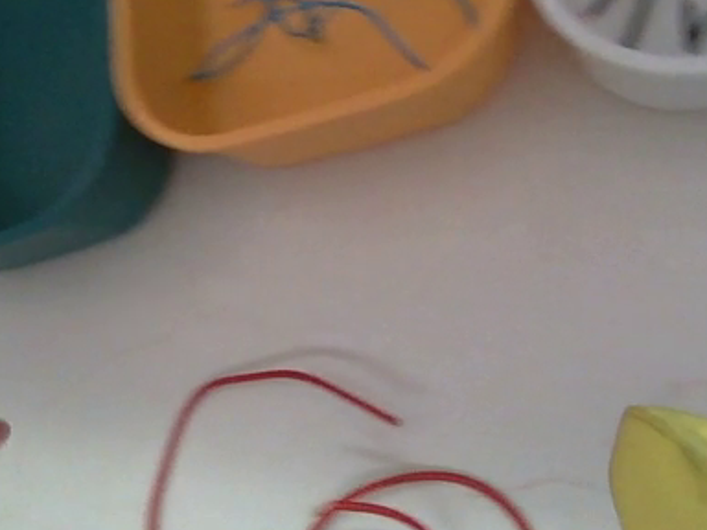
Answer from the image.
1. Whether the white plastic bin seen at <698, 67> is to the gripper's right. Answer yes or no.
Yes
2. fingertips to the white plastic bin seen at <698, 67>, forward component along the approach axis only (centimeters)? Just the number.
13.3
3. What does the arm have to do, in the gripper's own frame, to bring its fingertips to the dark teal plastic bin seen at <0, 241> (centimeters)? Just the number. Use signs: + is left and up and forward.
[12.5, -8.6, 19.2]
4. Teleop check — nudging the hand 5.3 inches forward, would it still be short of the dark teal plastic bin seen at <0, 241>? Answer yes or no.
Yes
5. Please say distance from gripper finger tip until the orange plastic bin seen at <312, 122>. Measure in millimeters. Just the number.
172
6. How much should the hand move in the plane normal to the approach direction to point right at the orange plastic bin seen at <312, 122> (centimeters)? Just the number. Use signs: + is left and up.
[-0.5, -2.3]
